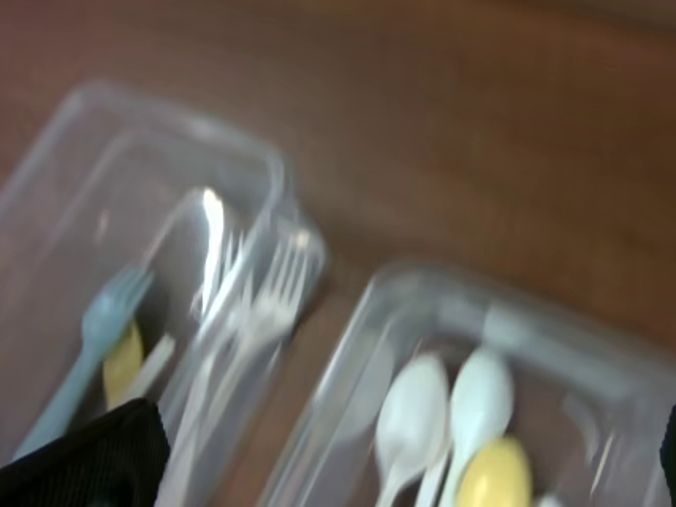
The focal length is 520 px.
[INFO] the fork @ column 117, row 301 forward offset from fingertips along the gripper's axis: 18.2 centimeters
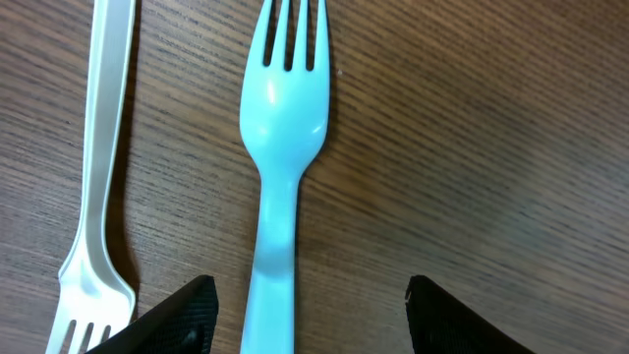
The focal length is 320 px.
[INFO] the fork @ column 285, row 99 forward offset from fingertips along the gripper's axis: 2.4 centimeters
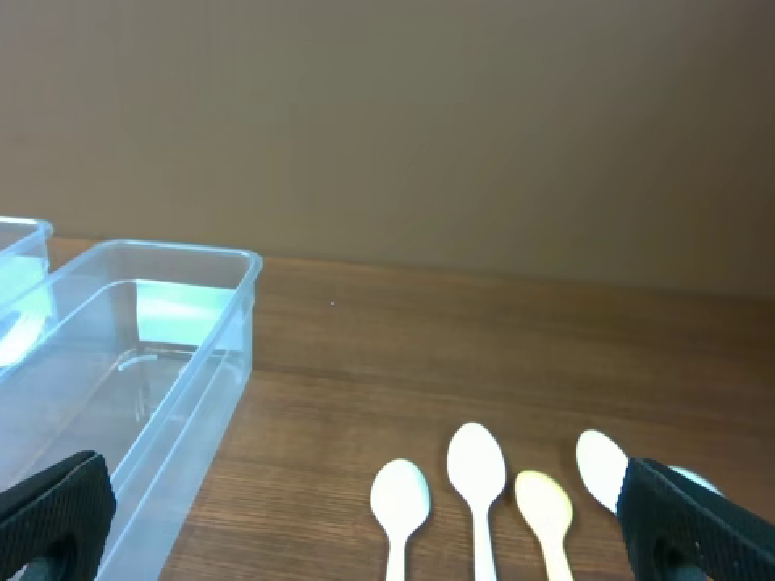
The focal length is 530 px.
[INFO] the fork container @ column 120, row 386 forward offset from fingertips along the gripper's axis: 25.8 centimeters
